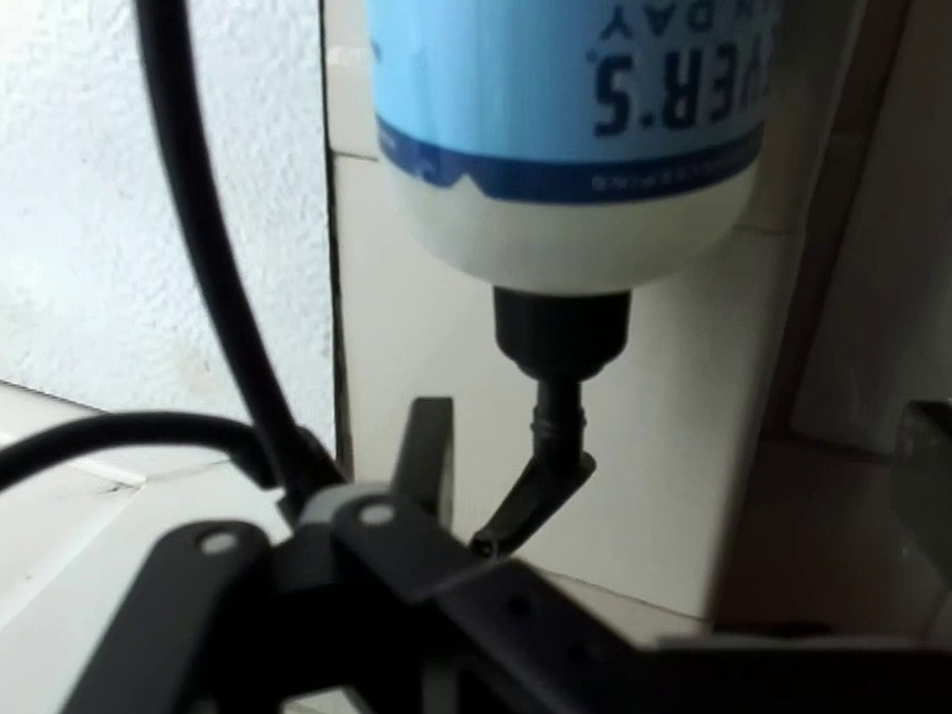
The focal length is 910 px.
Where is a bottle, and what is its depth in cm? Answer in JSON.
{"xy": [572, 4], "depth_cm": 10.7}
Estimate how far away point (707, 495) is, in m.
0.233
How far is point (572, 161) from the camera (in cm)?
11.9
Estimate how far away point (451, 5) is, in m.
0.112
